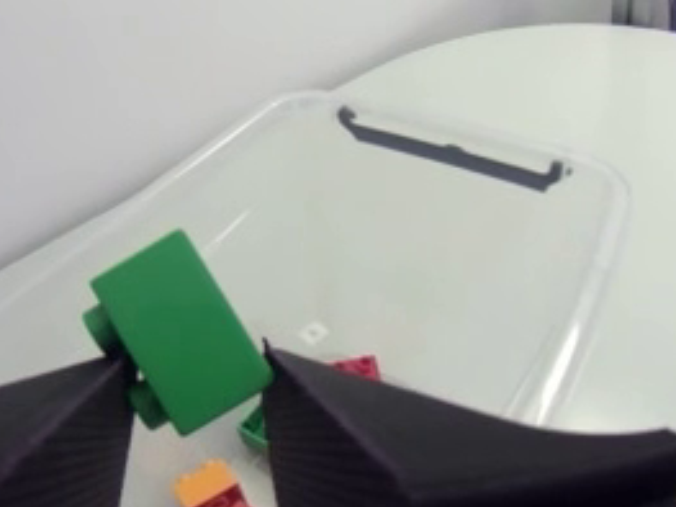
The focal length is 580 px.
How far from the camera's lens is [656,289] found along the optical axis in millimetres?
409

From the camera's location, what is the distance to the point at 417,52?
75.8 centimetres

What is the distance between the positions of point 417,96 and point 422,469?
653 mm

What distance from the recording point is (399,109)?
644 millimetres

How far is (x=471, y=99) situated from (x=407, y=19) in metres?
0.19

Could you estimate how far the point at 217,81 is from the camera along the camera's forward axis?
0.59 meters

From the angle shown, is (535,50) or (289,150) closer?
(289,150)

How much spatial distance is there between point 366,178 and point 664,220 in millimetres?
321

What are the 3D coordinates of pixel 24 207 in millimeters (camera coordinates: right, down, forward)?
(-293, -41, 491)

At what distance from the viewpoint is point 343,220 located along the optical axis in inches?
13.20

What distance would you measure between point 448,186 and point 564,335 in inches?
5.03

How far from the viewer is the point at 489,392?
36.2 centimetres

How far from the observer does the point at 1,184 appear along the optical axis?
0.46 meters

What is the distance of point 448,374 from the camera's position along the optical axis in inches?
14.77

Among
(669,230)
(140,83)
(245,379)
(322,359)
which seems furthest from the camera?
(140,83)

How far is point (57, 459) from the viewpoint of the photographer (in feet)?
0.18

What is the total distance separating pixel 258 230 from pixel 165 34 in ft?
1.05

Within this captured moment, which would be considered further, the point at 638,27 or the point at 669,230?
the point at 638,27

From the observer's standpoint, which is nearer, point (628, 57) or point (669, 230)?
point (669, 230)

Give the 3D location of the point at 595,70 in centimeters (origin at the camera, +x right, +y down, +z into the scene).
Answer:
(34.7, -22.4, 68.7)

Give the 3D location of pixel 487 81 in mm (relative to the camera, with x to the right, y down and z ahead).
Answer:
(191, -204, 682)

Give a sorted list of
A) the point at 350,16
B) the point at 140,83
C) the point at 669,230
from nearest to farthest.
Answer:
the point at 669,230
the point at 140,83
the point at 350,16

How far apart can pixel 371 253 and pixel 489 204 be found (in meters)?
0.09
